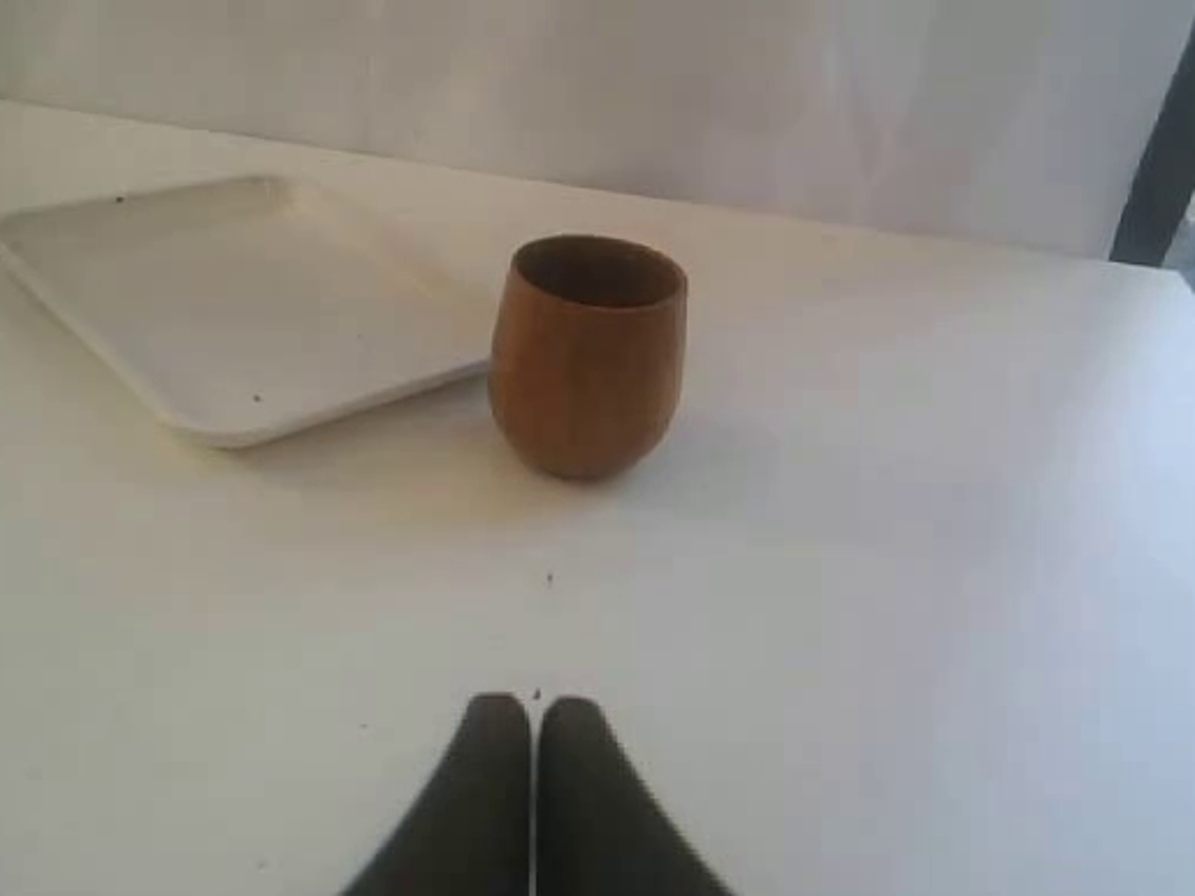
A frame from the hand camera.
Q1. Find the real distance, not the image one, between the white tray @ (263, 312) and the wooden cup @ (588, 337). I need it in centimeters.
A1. 20.2 centimeters

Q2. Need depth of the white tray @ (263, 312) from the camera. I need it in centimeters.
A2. 53.5 centimeters

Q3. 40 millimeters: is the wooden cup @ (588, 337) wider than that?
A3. yes

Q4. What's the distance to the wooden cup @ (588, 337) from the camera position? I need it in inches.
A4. 15.6 inches

